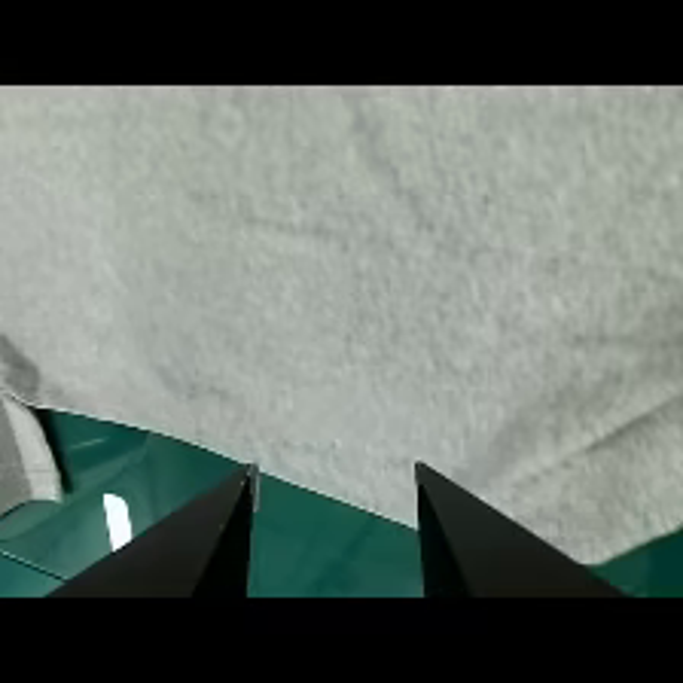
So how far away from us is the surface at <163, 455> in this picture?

414mm

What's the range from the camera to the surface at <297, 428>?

349mm

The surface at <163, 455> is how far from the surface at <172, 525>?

290mm

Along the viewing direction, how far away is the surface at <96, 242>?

376mm

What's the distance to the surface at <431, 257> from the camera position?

280mm

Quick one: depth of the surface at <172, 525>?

130mm

